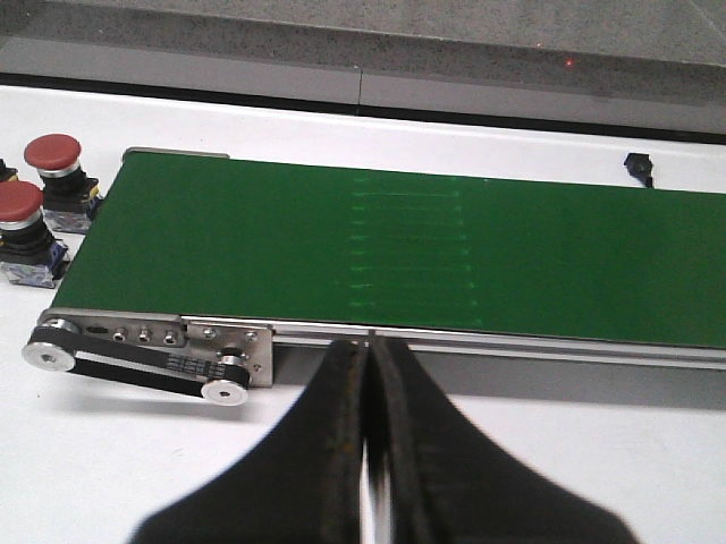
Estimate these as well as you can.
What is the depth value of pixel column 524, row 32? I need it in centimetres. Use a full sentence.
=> The distance from the camera to pixel column 524, row 32 is 55.9 centimetres.
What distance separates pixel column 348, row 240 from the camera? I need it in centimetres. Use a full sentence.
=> From the viewpoint of this photo, pixel column 348, row 240 is 37.8 centimetres away.
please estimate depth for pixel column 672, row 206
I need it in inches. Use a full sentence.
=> In this image, the depth of pixel column 672, row 206 is roughly 16.9 inches.
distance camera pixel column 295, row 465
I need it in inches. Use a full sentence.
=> Pixel column 295, row 465 lies at roughly 2.7 inches from the camera.
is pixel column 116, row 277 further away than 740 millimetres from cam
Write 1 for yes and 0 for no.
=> 0
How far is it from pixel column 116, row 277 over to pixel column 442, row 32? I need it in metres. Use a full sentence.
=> A straight line from pixel column 116, row 277 to pixel column 442, row 32 would be 0.381 metres long.
